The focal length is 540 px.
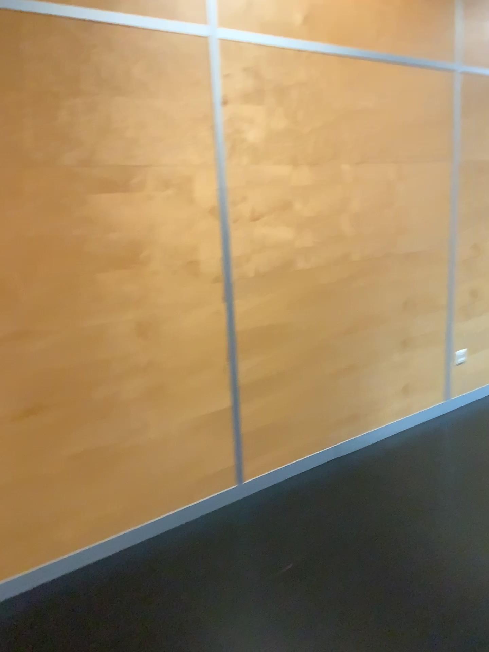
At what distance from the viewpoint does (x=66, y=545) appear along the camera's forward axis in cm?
214

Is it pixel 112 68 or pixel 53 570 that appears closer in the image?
pixel 112 68

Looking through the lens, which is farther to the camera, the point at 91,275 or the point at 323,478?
the point at 323,478

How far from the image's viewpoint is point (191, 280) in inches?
91.5

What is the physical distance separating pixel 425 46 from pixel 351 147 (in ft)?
2.62

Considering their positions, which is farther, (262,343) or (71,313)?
(262,343)

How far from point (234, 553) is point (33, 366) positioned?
1104 mm

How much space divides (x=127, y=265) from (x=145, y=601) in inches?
49.4

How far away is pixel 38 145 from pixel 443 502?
7.50 feet

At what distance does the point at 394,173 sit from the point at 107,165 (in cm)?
168

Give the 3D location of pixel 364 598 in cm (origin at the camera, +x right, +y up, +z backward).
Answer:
(43, -99, -193)

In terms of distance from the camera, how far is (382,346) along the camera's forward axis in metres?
3.14

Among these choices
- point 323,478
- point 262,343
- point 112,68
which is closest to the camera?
point 112,68

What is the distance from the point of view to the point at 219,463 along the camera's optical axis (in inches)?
101

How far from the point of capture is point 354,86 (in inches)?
107

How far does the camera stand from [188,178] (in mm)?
2250

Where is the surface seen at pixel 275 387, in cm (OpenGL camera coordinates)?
(16, -34, -270)

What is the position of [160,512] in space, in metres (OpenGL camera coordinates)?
(-0.36, -0.85, -2.38)

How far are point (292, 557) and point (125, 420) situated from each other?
0.88 m

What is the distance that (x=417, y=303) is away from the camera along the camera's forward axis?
3.29 meters

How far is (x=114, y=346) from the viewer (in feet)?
7.05

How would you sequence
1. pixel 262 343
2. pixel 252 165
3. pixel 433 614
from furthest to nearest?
pixel 262 343 > pixel 252 165 > pixel 433 614

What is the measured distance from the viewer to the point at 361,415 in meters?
3.12
